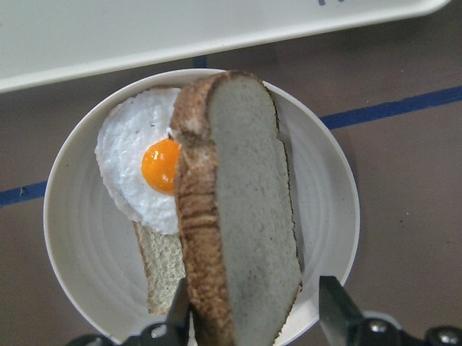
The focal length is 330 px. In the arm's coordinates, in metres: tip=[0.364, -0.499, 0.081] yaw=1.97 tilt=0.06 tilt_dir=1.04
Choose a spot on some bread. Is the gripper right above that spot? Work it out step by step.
Bread: pixel (253, 202)
Spot straight below the gripper: (257, 296)
Error right in the image ≈ -0.002 m
Error up in the image ≈ 0.046 m
Image right, in the arm's axes = (cos(yaw), sin(yaw)) = (cos(1.97), sin(1.97)) = (-0.389, 0.921)
Image up, in the arm's axes = (-sin(yaw), cos(yaw)) = (-0.921, -0.389)
Move = error right × image right + error up × image up = -0.002 × (-0.389, 0.921) + 0.046 × (-0.921, -0.389) = (-0.042, -0.020) m
New position = tip + move = (0.364, -0.499) + (-0.042, -0.020) = (0.322, -0.519) m
Length of the move = √((-0.042)² + (-0.020)²) = 0.047 m
Lined up (within 0.02 m)? 0.047 ≥ 0.02, so no
